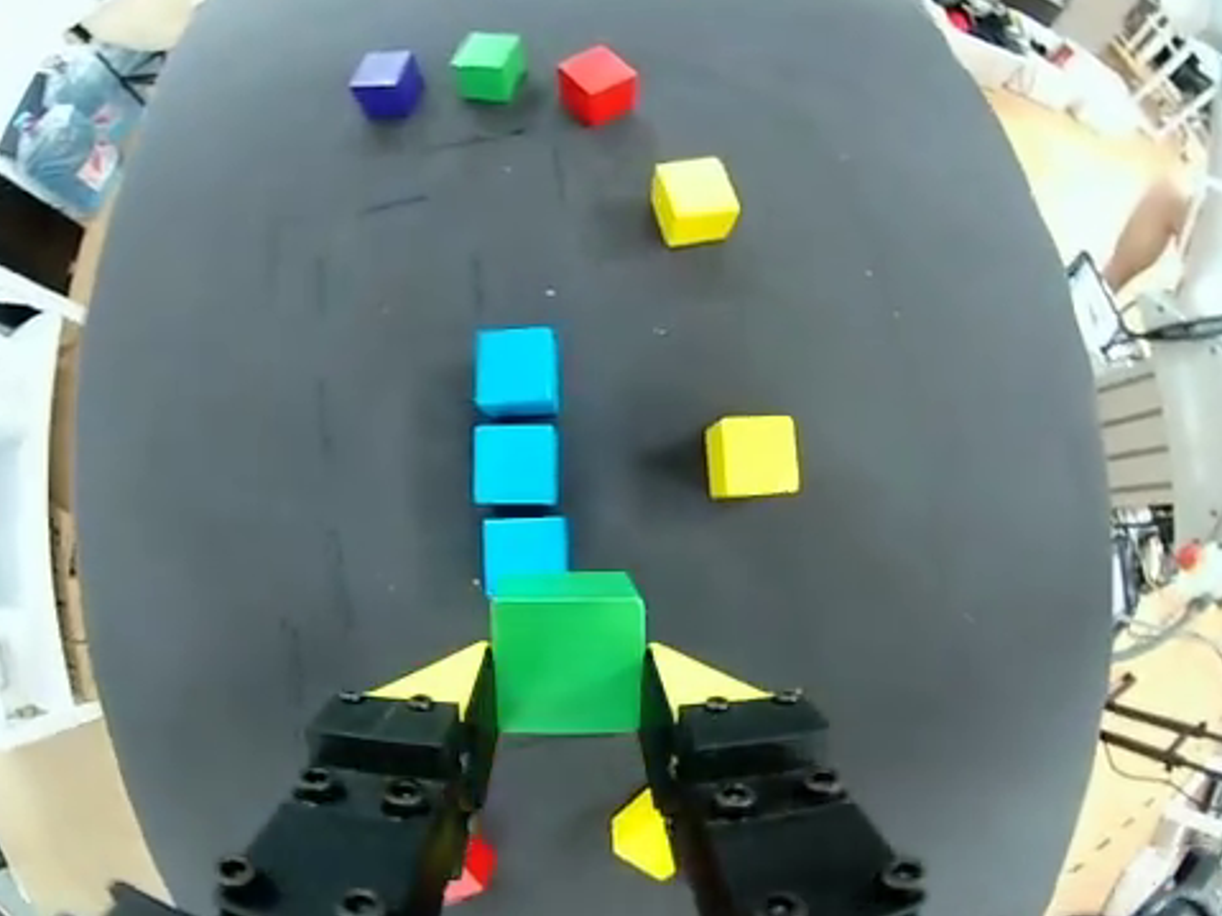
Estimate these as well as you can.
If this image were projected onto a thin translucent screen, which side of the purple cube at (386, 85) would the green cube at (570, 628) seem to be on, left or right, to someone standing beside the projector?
right
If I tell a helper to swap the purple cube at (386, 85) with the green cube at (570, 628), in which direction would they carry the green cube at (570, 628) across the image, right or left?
left
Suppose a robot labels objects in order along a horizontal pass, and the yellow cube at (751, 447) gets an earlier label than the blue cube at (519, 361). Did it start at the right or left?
right
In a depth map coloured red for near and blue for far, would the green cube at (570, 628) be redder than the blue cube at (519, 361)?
yes
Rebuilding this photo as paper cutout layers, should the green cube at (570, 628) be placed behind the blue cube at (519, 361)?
no
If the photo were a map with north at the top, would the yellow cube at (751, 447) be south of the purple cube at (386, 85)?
yes
